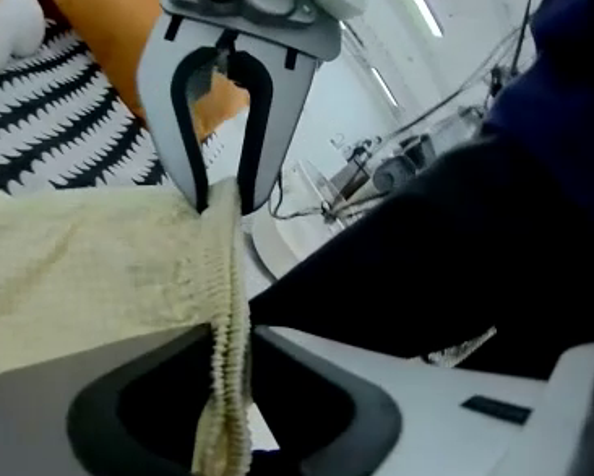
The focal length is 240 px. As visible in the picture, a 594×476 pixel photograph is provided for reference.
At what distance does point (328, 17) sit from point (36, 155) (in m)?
0.304

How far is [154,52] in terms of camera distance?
95 millimetres

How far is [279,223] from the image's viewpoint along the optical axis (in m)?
1.133

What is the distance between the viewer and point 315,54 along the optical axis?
12.2cm

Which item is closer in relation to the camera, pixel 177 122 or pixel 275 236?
pixel 177 122

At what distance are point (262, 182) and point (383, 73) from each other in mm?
4776

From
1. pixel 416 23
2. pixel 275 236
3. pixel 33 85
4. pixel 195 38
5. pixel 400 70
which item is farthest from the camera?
pixel 400 70

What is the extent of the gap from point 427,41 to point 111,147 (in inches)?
185.71

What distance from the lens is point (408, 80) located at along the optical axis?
3.700 m

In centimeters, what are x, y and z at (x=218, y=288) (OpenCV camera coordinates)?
(-3.6, 2.4, 11.1)

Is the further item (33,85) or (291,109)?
(33,85)

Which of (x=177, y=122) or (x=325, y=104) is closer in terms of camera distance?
(x=177, y=122)

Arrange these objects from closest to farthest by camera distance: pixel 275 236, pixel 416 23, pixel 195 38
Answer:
1. pixel 195 38
2. pixel 275 236
3. pixel 416 23

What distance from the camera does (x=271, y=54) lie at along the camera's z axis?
0.116 metres

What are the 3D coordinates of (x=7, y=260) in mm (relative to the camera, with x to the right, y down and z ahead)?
(-202, 25, 99)

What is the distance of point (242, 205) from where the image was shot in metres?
0.141

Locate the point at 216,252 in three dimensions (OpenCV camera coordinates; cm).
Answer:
(-4.0, 0.8, 11.9)

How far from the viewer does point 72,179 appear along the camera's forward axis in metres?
0.188

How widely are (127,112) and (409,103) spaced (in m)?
4.787

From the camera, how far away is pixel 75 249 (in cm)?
13.3

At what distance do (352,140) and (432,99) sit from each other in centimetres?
161.8

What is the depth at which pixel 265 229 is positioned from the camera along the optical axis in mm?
1130

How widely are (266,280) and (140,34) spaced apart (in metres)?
1.079
